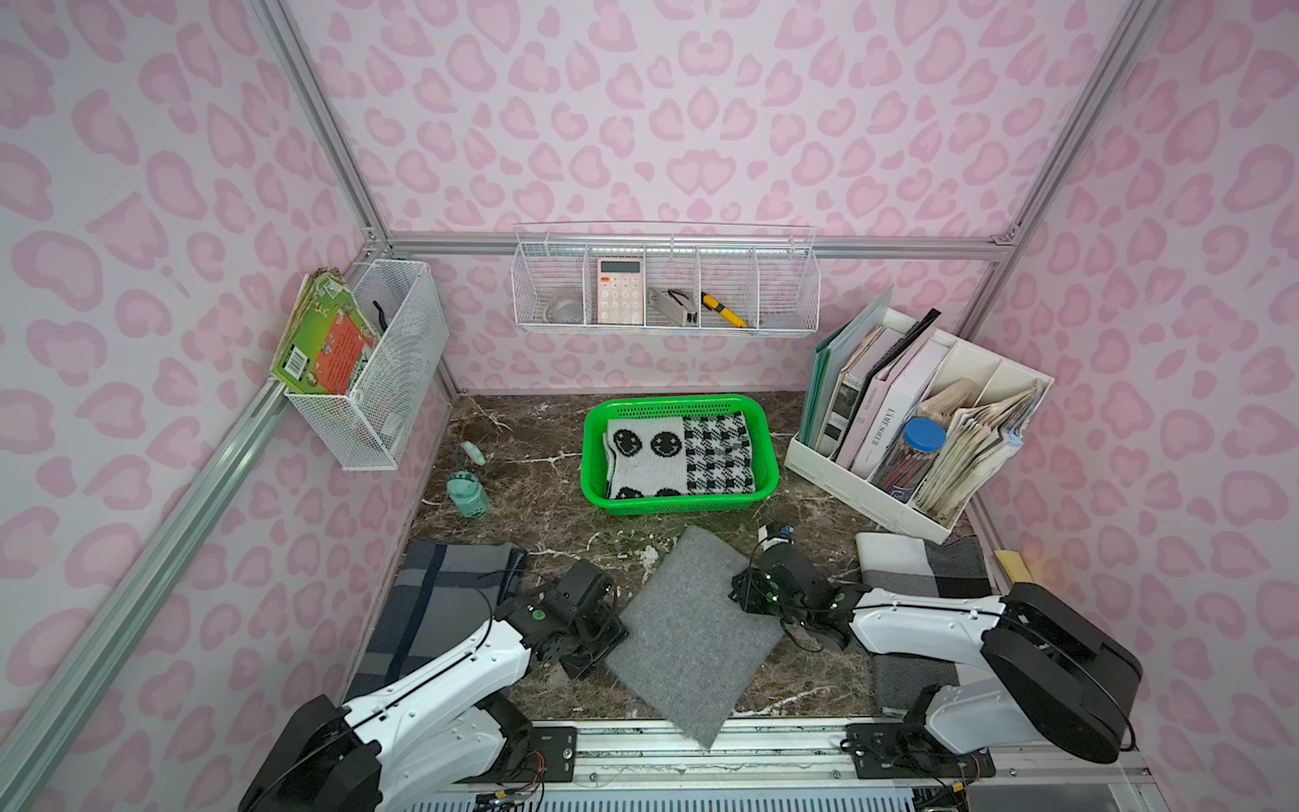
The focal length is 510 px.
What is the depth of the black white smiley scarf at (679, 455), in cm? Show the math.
True size ≈ 29.2 cm
Endpoints: (606, 459), (752, 451)
Size in pixels = √((752 − 606)² + (459 − 451)²) = 146 px
Distance = focal length × true size / size in pixels = 510 × 29.2 / 146 = 102.0 cm
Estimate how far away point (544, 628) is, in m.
0.60
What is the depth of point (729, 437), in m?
1.07
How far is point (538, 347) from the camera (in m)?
1.18
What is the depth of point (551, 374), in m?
1.24
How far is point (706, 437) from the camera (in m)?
1.07
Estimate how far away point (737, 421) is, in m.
1.07
